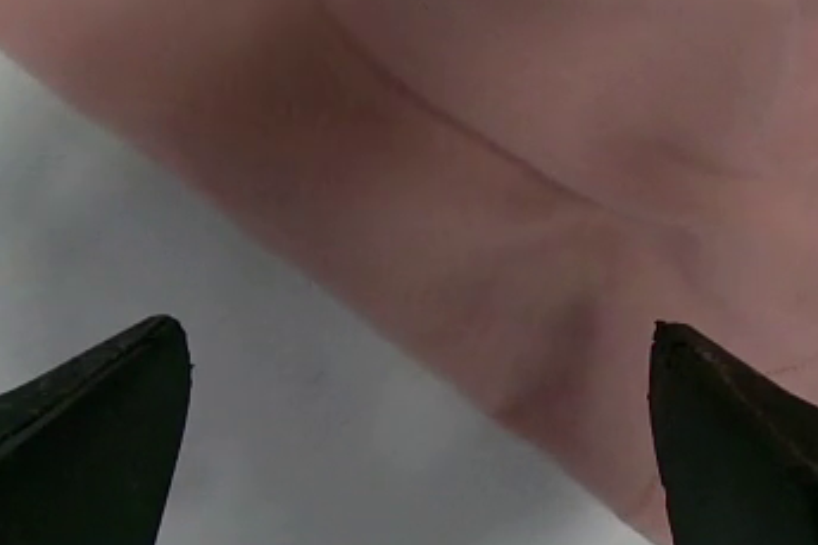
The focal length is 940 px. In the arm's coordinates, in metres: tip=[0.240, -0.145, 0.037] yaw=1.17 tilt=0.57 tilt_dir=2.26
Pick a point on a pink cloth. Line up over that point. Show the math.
Pink cloth: at (586, 1)
Spot straight below the gripper: (379, 276)
Offset right in the picture ≈ 0.037 m
Offset up in the picture ≈ 0.049 m
Picture right, in the arm's axes = (cos(yaw), sin(yaw)) = (cos(1.17), sin(1.17)) = (0.390, 0.921)
Picture up, in the arm's axes = (-sin(yaw), cos(yaw)) = (-0.921, 0.390)
Move = offset right × picture right + offset up × picture up = 0.037 × (0.390, 0.921) + 0.049 × (-0.921, 0.390) = (-0.031, 0.053) m
Goal = tip + move = (0.240, -0.145) + (-0.031, 0.053) = (0.209, -0.092) m
Distance to move = √((-0.031)² + 0.053²) = 0.061 m
Lined up already (within 0.02 m)? 0.061 ≥ 0.02, so no
